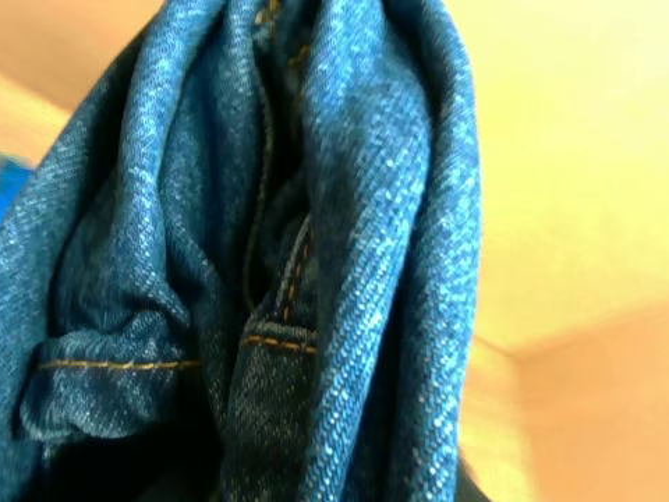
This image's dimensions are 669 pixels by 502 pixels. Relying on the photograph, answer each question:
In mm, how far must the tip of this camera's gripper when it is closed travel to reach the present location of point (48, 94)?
646

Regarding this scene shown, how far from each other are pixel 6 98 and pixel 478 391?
1.032 m

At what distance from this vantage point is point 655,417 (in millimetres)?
979

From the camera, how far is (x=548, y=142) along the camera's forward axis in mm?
646

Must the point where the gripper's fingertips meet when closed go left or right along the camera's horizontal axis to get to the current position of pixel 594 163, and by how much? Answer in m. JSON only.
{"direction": "right", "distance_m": 0.387}

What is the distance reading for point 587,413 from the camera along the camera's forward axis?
1063 mm

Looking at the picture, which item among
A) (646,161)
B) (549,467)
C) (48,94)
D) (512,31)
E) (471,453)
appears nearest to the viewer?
(512,31)

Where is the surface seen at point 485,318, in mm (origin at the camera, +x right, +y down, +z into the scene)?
(357, 161, 1092)

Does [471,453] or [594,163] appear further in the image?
[471,453]

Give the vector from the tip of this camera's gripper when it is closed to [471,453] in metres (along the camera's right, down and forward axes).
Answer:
(0.287, 0.383, 0.844)

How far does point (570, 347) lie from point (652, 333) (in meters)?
0.172

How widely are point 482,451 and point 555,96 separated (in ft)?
2.405

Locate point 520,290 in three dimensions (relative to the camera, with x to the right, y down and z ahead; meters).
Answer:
(0.396, 0.085, 0.986)

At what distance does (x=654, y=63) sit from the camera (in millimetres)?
549

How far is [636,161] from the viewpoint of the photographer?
677mm

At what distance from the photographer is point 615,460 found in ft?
3.276

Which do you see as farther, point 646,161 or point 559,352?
point 559,352

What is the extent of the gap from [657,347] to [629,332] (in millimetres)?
60

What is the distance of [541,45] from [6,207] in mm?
636

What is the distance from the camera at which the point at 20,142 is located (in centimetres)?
52.6

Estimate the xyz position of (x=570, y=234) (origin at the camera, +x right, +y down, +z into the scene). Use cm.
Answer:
(42.1, -2.9, 82.7)

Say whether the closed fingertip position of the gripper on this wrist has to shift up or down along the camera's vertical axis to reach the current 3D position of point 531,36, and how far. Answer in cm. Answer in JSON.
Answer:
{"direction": "up", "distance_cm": 27.5}

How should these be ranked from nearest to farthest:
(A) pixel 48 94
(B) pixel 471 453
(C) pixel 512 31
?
(C) pixel 512 31 < (A) pixel 48 94 < (B) pixel 471 453

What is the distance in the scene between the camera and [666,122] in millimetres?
621

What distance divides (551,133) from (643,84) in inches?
4.41

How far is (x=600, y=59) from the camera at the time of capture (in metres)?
0.544

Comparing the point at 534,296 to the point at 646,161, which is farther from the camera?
the point at 534,296
